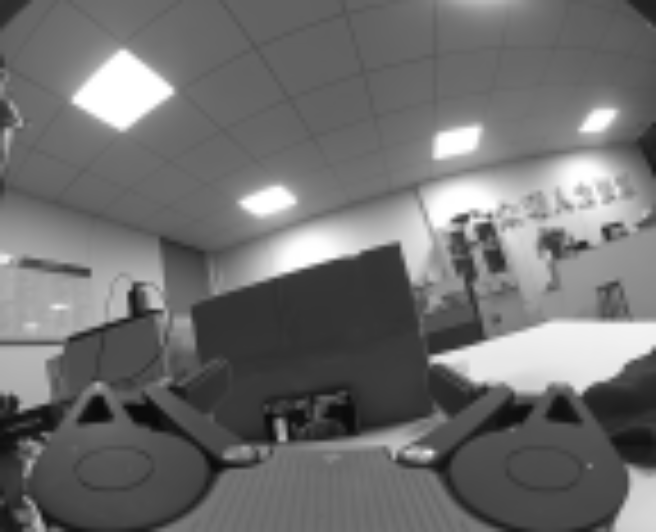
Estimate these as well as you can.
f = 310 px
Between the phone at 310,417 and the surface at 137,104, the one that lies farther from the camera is the surface at 137,104.
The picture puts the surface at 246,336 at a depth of 0.57 m.
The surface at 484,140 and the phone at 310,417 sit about 3.88 m from each other.
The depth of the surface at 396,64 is 1.75 m.
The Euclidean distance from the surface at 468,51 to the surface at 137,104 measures 2.40 m.
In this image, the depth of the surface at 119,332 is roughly 0.51 m.
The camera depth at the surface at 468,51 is 1.61 m.
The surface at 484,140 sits 3.12 m from the camera.
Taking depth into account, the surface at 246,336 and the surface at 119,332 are 0.27 m apart.
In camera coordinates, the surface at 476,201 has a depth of 3.89 m.
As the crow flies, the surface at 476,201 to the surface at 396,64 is 2.71 m.
